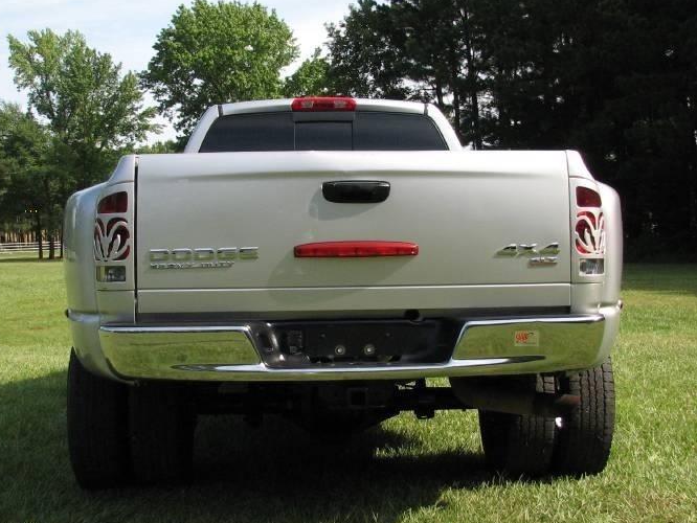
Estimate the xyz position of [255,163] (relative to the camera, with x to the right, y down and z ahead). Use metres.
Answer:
(-0.36, -0.38, 3.54)

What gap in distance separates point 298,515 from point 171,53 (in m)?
57.4

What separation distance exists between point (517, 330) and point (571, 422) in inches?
34.5

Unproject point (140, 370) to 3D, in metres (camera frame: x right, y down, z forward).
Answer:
(-0.79, 0.41, 3.48)

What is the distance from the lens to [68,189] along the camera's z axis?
6093 cm

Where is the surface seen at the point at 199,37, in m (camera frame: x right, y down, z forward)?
(-9.44, -14.21, 57.67)

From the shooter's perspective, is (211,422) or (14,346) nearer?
(211,422)

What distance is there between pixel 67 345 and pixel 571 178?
9.73 meters

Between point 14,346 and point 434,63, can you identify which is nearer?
point 14,346

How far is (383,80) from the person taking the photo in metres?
47.1

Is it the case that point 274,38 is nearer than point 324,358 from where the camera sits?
No

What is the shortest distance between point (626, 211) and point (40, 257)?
1649 inches

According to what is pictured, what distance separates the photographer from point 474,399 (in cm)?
377

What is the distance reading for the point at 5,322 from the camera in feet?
52.1

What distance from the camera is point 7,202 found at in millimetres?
67084

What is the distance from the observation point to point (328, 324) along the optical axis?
11.6 ft

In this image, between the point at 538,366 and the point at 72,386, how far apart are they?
2061 millimetres

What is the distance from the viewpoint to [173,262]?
3446 millimetres

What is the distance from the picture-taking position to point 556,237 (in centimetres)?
357

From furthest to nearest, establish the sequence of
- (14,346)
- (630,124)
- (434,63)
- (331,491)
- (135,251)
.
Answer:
(434,63), (630,124), (14,346), (331,491), (135,251)

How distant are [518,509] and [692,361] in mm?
4860

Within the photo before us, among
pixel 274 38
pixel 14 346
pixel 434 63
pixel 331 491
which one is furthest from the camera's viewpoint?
pixel 274 38

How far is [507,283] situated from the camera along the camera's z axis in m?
3.55
